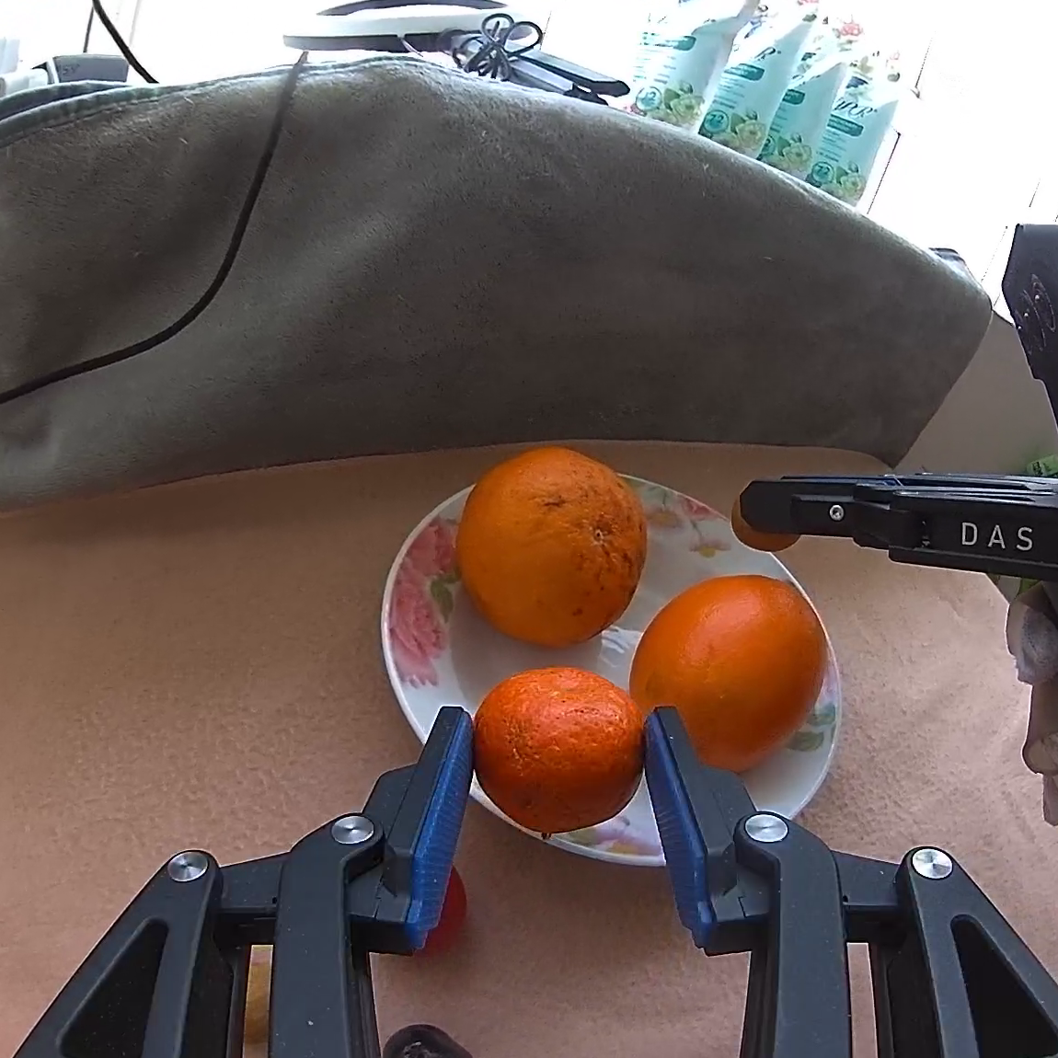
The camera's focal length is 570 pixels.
To fit around the large orange at <552, 532>, the fingers should spread 6.6 cm.
The straight-line distance between the flowered white plate at <444, 656> and the grey blanket at <465, 261> is 15.0 cm.
The depth at the flowered white plate is 19.2 cm.
